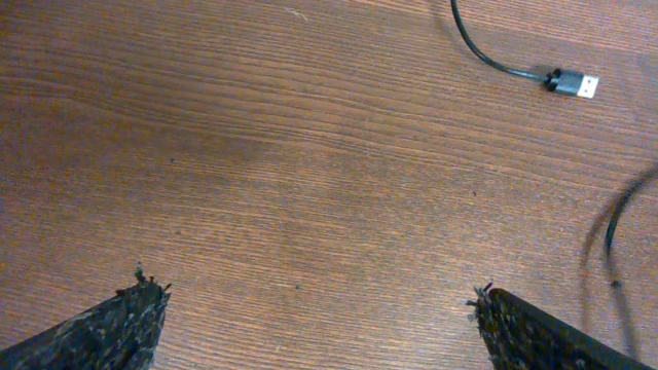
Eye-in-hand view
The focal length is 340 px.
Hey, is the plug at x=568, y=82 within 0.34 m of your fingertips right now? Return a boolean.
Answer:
True
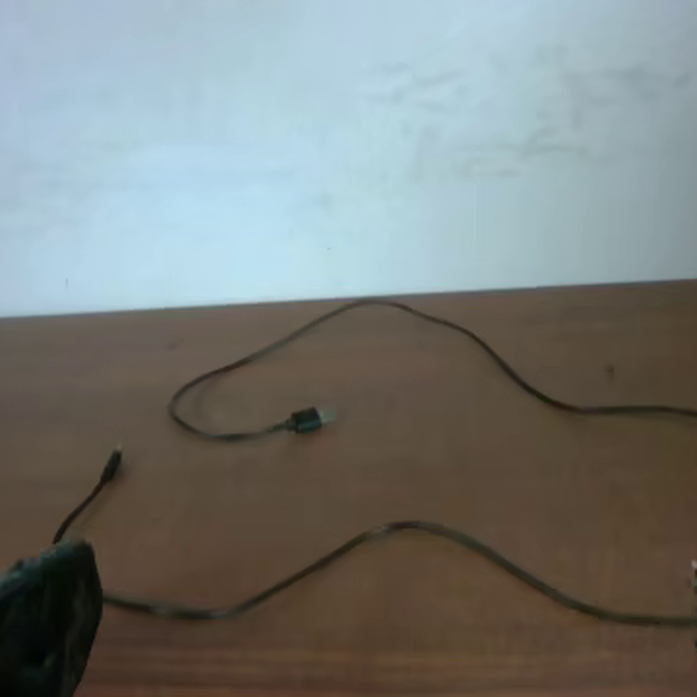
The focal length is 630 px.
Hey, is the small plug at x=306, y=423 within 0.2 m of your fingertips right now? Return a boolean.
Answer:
False
